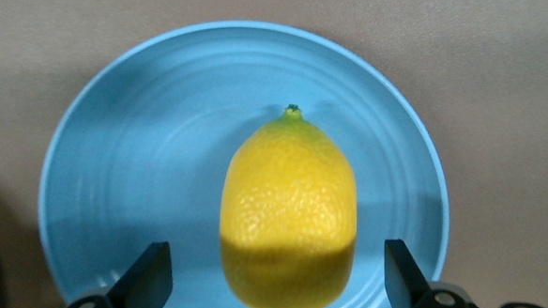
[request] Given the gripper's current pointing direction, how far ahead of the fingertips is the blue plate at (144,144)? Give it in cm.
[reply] Around 2.7 centimeters to go.
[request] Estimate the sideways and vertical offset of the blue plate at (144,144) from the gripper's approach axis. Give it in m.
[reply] Shift 0.070 meters left and 0.041 meters up.
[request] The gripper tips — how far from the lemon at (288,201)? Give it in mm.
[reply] 39 millimeters in a straight line.
